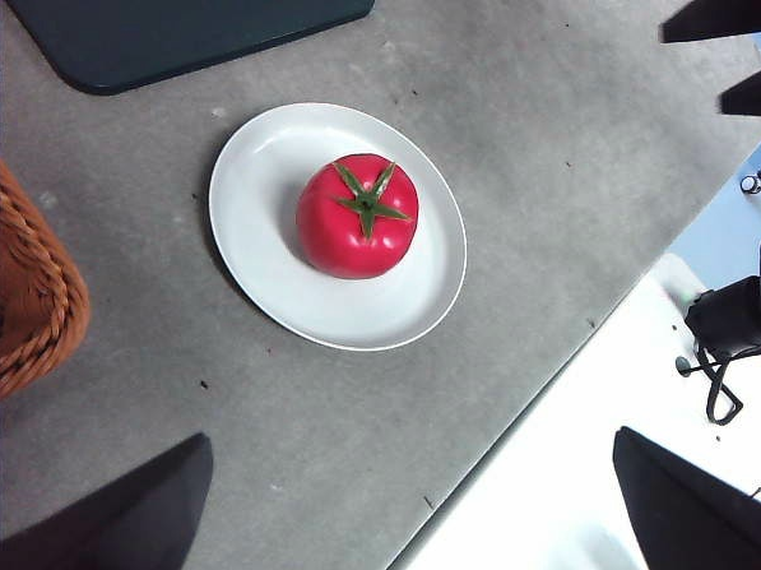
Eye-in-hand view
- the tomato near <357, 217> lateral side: Left
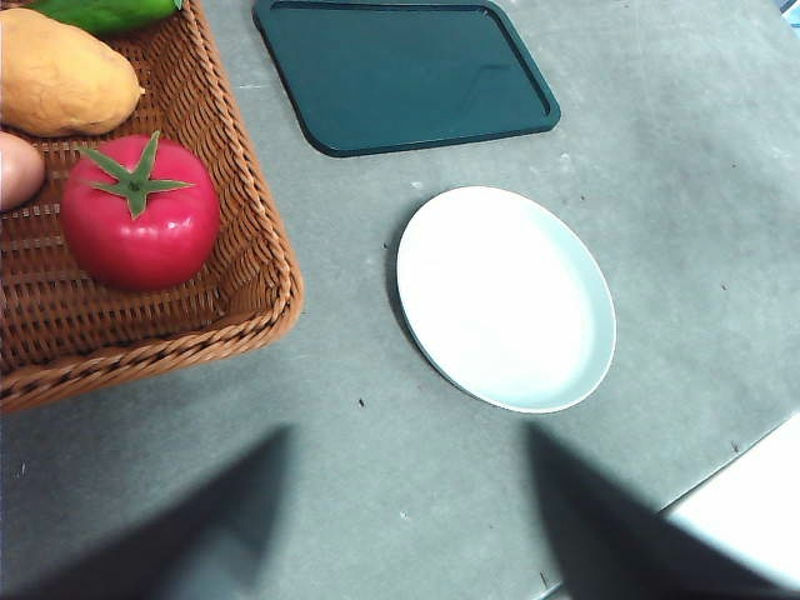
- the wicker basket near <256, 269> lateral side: Left
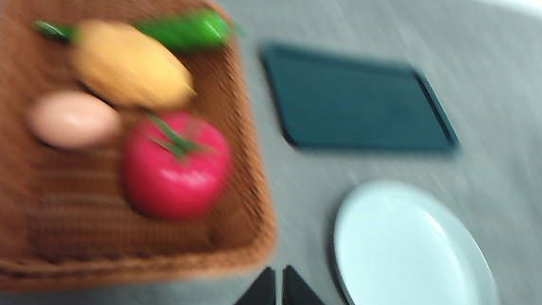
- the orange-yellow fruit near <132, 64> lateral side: Left
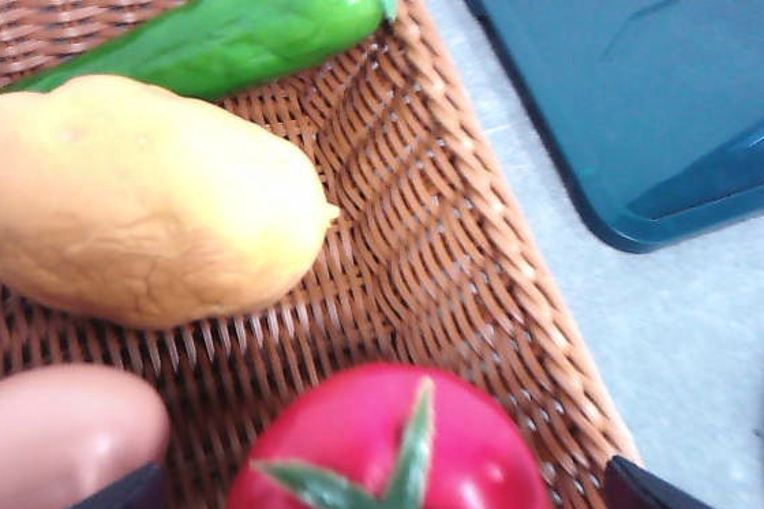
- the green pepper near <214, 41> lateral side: Left
